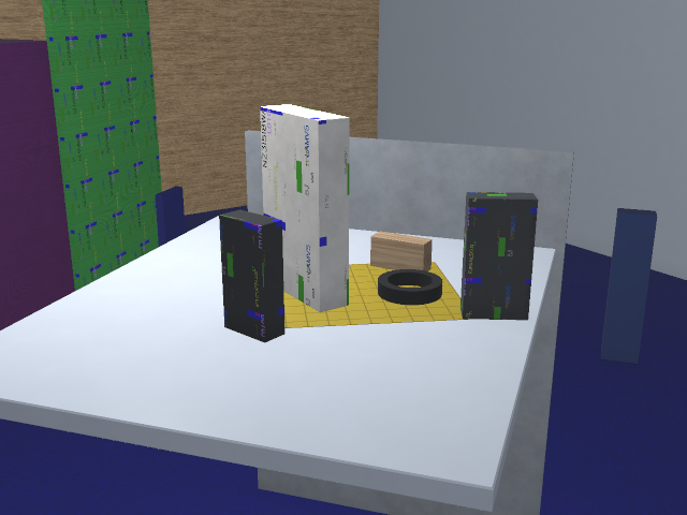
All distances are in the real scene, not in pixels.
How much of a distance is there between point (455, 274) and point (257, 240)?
17.96 inches

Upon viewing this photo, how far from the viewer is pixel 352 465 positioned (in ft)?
2.71

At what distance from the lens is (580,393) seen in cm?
270.3

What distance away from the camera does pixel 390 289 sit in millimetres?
1254

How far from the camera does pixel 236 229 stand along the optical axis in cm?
109.4

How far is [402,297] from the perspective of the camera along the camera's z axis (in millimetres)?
1247

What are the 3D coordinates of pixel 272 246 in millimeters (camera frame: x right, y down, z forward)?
(-98, -16, 1083)

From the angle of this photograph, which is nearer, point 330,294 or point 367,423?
point 367,423

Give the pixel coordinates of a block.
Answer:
(400, 251)

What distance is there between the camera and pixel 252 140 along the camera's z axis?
1.87 metres

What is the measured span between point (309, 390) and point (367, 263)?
502 mm

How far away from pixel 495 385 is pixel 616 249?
2.00m

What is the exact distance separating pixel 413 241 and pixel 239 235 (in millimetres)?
395

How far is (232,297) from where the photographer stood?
1.14 m

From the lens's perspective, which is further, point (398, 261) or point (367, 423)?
point (398, 261)

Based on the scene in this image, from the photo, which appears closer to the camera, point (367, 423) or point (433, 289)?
point (367, 423)

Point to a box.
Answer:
(252,275)

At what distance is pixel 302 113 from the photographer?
1192 mm

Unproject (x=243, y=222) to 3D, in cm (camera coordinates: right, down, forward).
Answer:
(-13.8, -4.8, 108.1)
